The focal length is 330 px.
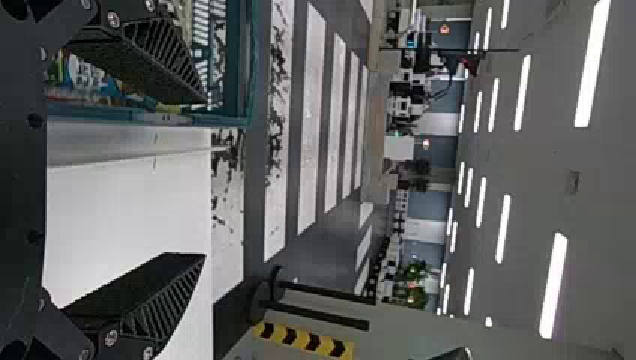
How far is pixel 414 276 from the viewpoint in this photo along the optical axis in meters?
10.111

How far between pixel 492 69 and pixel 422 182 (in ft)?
19.527

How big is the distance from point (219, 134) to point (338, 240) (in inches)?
139.73

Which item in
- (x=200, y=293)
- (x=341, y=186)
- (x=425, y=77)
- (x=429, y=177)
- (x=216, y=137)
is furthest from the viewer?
(x=429, y=177)

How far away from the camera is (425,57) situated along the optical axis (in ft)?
29.911

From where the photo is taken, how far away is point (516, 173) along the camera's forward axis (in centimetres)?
543.9

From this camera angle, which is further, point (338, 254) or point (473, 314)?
point (473, 314)

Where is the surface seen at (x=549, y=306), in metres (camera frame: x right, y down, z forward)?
(2.573, 1.429, 3.580)

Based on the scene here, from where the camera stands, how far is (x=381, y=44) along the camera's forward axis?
625.3cm

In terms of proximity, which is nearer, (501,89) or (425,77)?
(501,89)

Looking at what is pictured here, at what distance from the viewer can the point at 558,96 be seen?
4.029 metres

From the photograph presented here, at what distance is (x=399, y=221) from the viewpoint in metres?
13.933

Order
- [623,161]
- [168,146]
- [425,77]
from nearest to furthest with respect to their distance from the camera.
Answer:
[168,146] → [623,161] → [425,77]

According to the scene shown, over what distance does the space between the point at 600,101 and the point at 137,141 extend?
13.023 feet

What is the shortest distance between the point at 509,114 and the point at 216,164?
244.23 inches

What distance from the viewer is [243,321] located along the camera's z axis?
2389 mm

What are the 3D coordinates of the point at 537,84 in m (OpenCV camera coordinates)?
(3.298, -1.411, 4.844)

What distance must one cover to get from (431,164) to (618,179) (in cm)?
1081.6

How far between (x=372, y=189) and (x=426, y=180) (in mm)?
7387

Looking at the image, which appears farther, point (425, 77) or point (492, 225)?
point (425, 77)

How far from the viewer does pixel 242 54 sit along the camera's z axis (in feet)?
1.406

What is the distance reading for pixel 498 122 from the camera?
7091 mm

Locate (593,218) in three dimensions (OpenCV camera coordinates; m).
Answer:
(2.522, 0.365, 2.955)
